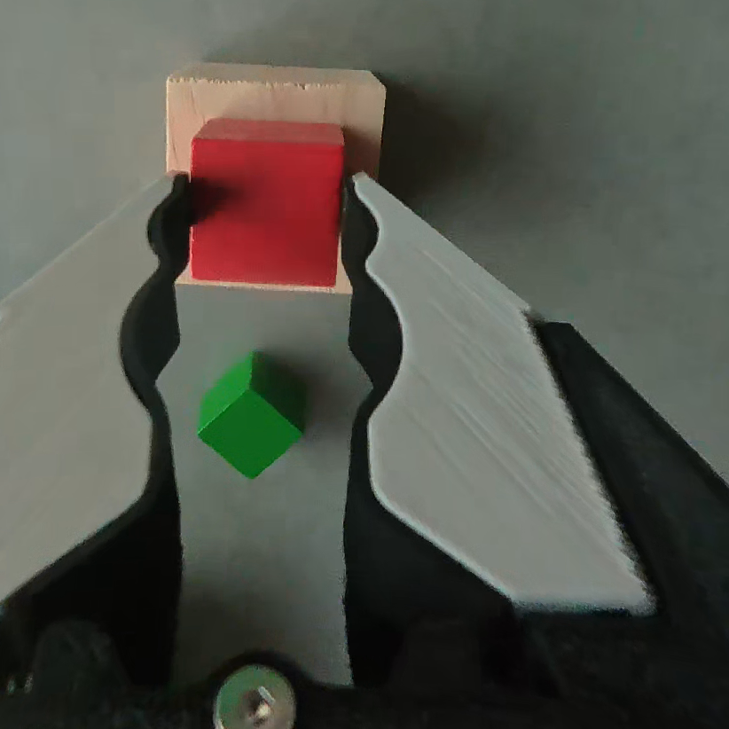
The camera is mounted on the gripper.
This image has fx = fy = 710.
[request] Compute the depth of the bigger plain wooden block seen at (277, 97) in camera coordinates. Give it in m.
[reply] Looks like 0.154m.
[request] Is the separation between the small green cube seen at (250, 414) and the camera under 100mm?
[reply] No
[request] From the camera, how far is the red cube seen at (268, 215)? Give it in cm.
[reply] 13.8cm.
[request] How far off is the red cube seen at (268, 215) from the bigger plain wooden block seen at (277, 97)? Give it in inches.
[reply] The distance is about 1.4in.
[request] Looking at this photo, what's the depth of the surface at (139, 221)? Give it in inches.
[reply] Its depth is about 4.4in.
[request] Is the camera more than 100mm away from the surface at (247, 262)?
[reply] Yes
